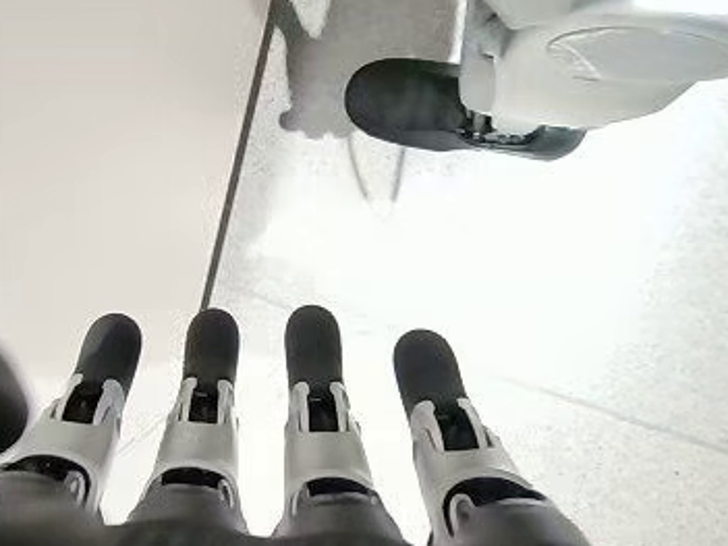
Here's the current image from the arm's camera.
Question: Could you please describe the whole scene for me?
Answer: A robotic hand with pale grey and white segments and black fingertips reaches in from the bottom of the view, above a bright, pale floor. Another white and black robotic part extends in from the upper right. A plain pale surface with a dark edge fills the upper left, and a grey shadow falls on the floor near the top.

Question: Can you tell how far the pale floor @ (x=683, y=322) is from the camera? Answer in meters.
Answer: around 0.550 metres

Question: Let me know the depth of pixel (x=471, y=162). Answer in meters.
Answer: around 0.543 metres

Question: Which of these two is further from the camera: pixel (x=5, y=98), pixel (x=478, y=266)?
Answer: pixel (x=478, y=266)

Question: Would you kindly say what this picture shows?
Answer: It shows the black-tipped fingers of a robotic hand over a brightly lit pale floor, with another white and black robotic part at the upper right.

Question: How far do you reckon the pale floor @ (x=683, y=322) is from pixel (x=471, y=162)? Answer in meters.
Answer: around 0.204 metres

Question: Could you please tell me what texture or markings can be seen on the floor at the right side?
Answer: The floor there is pale with fine grey speckles and a thin line running across it.

